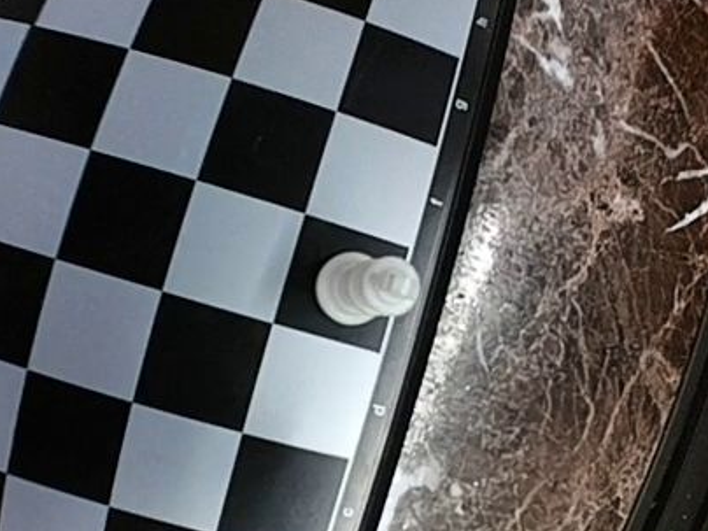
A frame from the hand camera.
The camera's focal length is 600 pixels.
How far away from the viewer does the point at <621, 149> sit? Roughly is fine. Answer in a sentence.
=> I'd say 211mm.
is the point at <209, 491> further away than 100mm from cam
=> Yes
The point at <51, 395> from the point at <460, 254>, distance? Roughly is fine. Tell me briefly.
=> Estimated: 132mm.
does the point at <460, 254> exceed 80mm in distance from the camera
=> Yes
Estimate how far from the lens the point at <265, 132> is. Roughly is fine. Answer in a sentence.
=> The point at <265, 132> sits about 165mm away.
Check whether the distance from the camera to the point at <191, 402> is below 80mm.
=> No
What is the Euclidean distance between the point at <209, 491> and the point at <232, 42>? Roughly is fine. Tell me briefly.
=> Estimated: 127mm.
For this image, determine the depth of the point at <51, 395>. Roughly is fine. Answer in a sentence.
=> The camera is 148mm from the point at <51, 395>.
